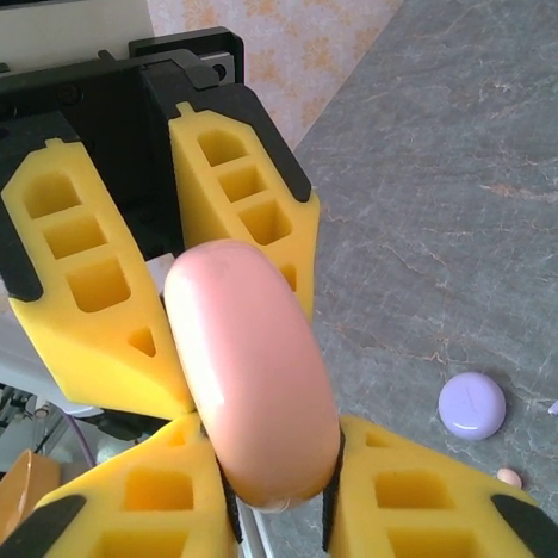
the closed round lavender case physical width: 48 millimeters
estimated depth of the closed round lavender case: 338 millimeters
